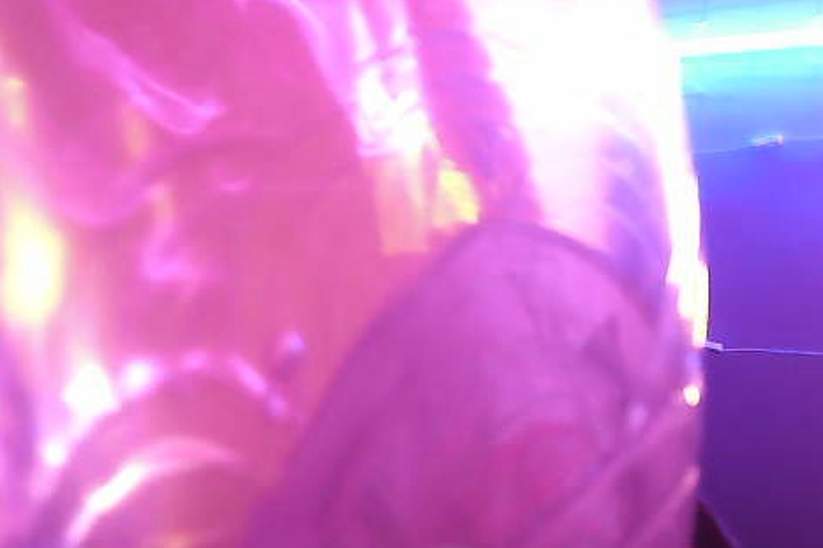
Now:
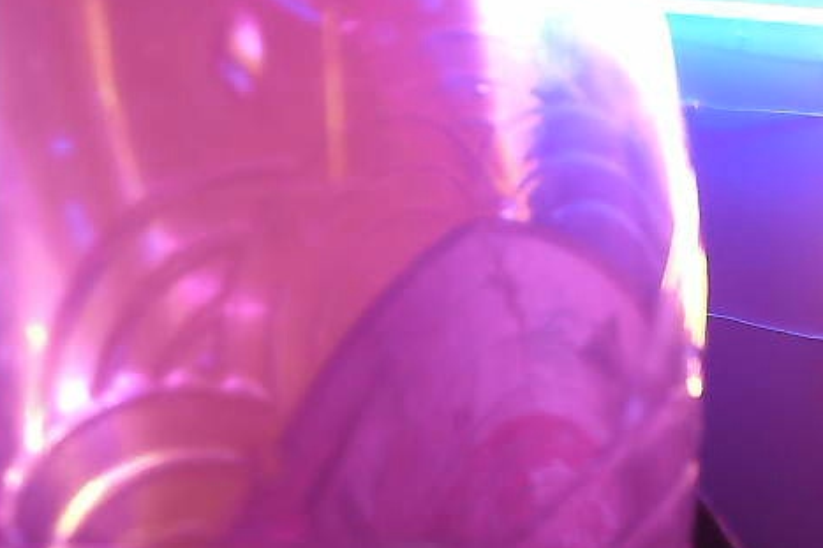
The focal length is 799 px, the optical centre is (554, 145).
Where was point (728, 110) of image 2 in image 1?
[813, 138]
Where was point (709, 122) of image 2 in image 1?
[792, 154]
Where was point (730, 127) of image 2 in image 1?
[818, 156]
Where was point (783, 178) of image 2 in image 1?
out of view
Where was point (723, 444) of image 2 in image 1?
out of view
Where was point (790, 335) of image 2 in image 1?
out of view
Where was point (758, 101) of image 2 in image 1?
out of view
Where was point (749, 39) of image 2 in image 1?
out of view
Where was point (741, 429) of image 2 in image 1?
out of view
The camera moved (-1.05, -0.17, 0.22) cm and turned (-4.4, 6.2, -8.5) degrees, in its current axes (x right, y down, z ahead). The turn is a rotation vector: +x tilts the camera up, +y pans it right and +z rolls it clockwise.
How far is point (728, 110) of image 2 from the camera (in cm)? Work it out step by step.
Same point in image 1: (813, 138)
Lens distortion: small
Corrected for the turn = (813, 138) rotated by (4.4, -6.2, 8.5) degrees = (724, 109)
Shift in x = 724 - 728 = -4 px, too small to triangulate
Estimated depth ≈ 161.6 cm
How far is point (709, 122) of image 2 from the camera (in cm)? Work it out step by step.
Same point in image 1: (792, 154)
Lens distortion: small
Corrected for the turn = (792, 154) rotated by (4.4, -6.2, 8.5) degrees = (701, 121)
Shift in x = 701 - 709 = -8 px, too small to triangulate
Estimated depth ≈ 162.5 cm
